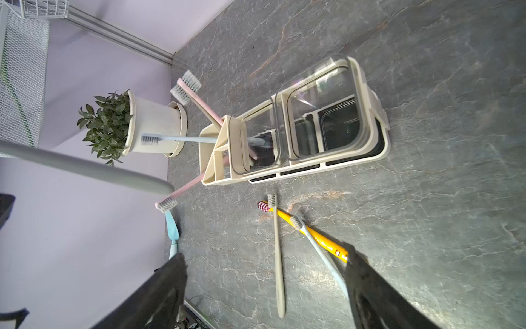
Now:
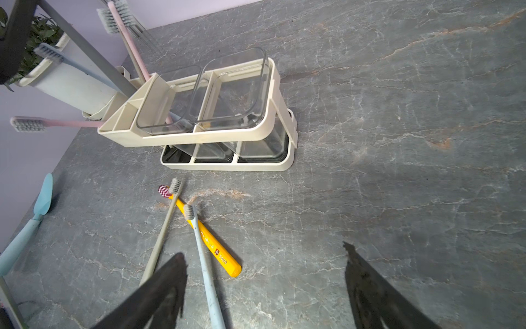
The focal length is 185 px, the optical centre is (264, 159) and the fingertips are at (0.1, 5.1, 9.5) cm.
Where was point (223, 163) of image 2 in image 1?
[311, 169]
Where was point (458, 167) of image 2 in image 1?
out of view
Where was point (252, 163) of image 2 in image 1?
[344, 163]
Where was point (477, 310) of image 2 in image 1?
out of view
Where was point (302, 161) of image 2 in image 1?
[402, 142]
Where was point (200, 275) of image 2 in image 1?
[328, 273]
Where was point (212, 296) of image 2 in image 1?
[347, 290]
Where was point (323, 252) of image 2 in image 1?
[466, 238]
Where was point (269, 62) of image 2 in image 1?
[348, 64]
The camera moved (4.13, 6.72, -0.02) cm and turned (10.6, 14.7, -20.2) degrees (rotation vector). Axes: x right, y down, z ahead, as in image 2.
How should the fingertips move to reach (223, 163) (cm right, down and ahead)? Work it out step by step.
Same point in image 1: (311, 169)
Lens distortion: small
Without the rotation = (311, 169) rotated by (-10.6, -14.7, 20.2) degrees = (252, 210)
Disparity in y = 210 - 163 = 47 px
Pixels from centre = 210 - 159 = 51 px
Depth = (focal length * move down - pixels from centre * move ahead) / disparity = (185 * 6.72 - 51 * (-0.02)) / 47 = (1243.2 - (-1.02)) / 47 = 1244.22 / 47 = 26.5 cm
Right of the camera = (x - centre x) * depth / focal length = (223 - 264) * 26.5 / 185 = -5.9 cm
Down from the camera = (y - centre y) * depth / focal length = (163 - 159) * 26.5 / 185 = 0.6 cm
Offset = (right, down, depth) - fingertips = (-5.9, 0.6, 26.5) - (0.1, 5.1, 9.5) = (-6.0, -4.5, 17.0) cm
Would the fingertips close on that exact spot? no
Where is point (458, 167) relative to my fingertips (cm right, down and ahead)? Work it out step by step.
Same point in image 1: out of view, so can't triangulate
Estimated depth ≈ 17.8 cm
Right of the camera = (x - centre x) * depth / focal length = (458 - 264) * 17.8 / 185 = 18.7 cm
Down from the camera = (y - centre y) * depth / focal length = (167 - 159) * 17.8 / 185 = 0.8 cm
Offset = (right, down, depth) - fingertips = (18.7, 0.8, 17.8) - (0.1, 5.1, 9.5) = (18.6, -4.3, 8.3) cm
Would the fingertips close on that exact spot? no
